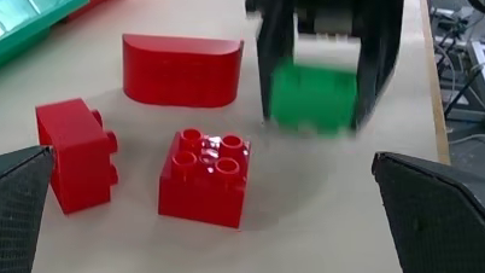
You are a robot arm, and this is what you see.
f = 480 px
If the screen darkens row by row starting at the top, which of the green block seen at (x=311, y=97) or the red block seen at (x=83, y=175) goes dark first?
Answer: The green block.
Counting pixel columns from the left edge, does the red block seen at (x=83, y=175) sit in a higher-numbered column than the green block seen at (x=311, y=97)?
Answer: No.
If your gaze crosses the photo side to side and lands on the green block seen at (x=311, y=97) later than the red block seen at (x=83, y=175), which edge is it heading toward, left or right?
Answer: Right.
